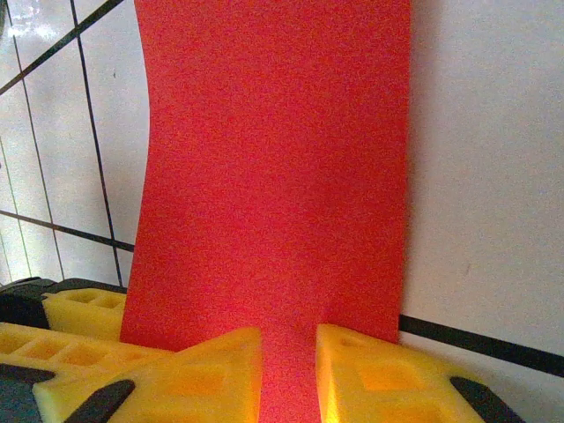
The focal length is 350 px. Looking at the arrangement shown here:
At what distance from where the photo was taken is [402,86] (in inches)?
2.61

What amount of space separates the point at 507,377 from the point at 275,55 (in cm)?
8.3

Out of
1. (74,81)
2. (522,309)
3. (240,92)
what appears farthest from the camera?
(74,81)

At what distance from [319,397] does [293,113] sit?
7.3 centimetres

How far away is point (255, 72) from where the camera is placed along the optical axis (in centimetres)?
8.7

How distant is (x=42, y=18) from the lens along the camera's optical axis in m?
0.182

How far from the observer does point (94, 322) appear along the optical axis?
0.127 m

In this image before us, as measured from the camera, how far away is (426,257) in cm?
7.1

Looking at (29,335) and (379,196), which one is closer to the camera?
(379,196)

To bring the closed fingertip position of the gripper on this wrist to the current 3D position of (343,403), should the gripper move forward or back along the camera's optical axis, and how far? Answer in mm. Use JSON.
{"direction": "back", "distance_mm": 36}

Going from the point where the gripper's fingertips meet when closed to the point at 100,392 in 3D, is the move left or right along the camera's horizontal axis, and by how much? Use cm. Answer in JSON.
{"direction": "left", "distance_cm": 3.4}

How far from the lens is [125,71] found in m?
0.135

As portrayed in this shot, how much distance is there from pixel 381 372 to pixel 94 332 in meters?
0.107

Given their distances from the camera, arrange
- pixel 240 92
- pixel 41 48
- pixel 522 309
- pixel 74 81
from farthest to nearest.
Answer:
pixel 41 48 > pixel 74 81 > pixel 240 92 > pixel 522 309

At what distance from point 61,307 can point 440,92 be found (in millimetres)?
141

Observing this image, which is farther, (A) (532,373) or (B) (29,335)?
(B) (29,335)

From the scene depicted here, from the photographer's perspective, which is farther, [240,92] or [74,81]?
[74,81]

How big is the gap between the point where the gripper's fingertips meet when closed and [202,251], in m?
0.042

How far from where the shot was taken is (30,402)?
8.7 centimetres

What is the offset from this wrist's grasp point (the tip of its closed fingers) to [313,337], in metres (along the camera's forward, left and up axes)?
(-0.002, -0.006, 0.002)

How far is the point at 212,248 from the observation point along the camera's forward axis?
0.110 metres

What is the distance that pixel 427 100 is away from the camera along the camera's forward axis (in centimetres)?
6.5

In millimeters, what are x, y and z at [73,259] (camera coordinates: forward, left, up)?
(225, 136, -29)

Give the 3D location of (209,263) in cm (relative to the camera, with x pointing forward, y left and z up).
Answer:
(11.3, 2.3, -1.5)

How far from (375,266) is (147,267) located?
0.285 feet

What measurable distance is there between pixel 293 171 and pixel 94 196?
0.138 metres

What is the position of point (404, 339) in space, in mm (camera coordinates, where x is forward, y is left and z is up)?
(78, -27, -28)
